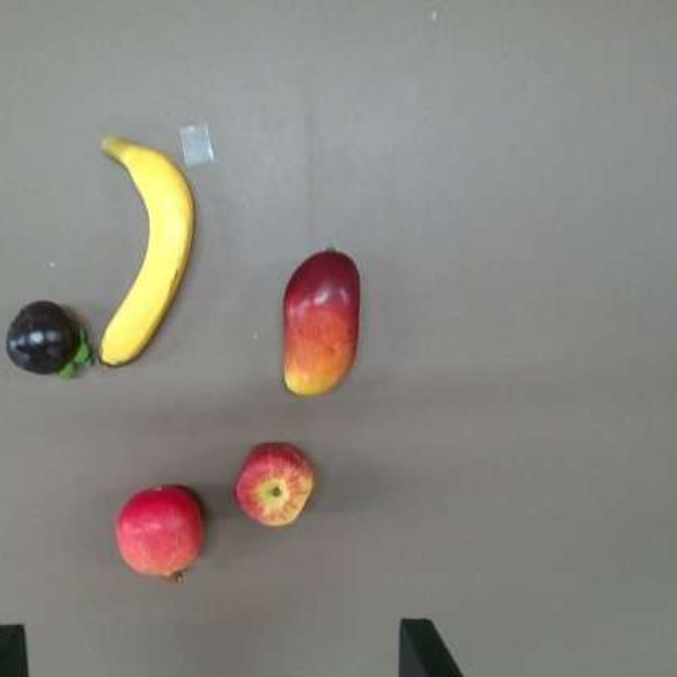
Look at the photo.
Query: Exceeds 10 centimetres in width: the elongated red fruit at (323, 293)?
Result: no
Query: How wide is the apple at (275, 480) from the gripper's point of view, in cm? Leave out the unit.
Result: 6.1
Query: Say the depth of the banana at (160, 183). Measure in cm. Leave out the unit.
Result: 51.1
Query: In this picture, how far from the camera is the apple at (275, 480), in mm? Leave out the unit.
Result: 534
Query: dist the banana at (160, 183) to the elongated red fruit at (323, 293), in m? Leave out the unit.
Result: 0.160
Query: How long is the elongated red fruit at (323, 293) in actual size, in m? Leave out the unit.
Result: 0.115
